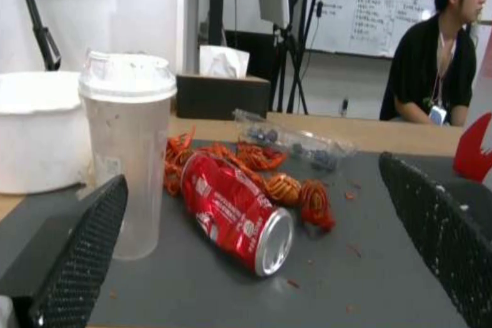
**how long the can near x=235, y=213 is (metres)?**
0.143

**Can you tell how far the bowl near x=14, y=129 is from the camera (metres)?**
0.352

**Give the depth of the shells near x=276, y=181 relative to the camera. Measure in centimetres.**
41.4

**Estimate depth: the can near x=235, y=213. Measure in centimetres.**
30.3

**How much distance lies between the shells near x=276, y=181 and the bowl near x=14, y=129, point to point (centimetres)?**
32.7

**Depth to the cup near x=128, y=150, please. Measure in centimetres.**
26.2

